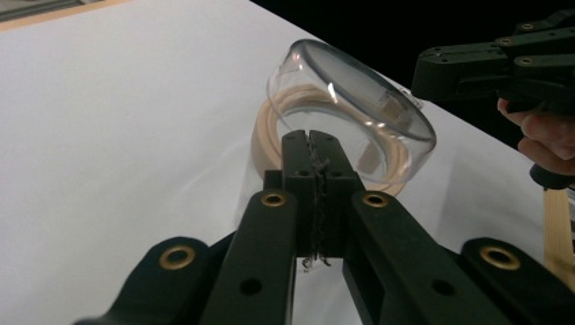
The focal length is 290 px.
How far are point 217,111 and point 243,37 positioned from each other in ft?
0.47

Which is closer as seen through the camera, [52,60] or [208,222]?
[208,222]

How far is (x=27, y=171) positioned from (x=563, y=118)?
327mm

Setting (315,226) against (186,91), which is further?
(186,91)

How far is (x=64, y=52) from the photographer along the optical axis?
0.906ft

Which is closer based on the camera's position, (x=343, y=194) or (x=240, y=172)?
(x=343, y=194)

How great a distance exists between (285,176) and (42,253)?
171 millimetres

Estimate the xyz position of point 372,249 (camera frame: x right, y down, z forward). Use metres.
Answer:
(0.019, 0.019, 0.063)

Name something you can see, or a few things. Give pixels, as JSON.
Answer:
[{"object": "glass carafe", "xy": [339, 136]}]

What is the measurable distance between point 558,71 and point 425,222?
0.15 metres

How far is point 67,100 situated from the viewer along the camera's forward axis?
0.789 feet

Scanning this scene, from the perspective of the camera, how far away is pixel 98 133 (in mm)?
228

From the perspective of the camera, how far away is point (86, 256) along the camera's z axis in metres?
0.17

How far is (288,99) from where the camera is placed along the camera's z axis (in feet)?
0.48

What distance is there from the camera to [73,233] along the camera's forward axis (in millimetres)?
179

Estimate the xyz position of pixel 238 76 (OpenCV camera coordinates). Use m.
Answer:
(-0.051, -0.091, 0.312)

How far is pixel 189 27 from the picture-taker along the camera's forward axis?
1.150 feet

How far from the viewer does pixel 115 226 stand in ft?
0.61
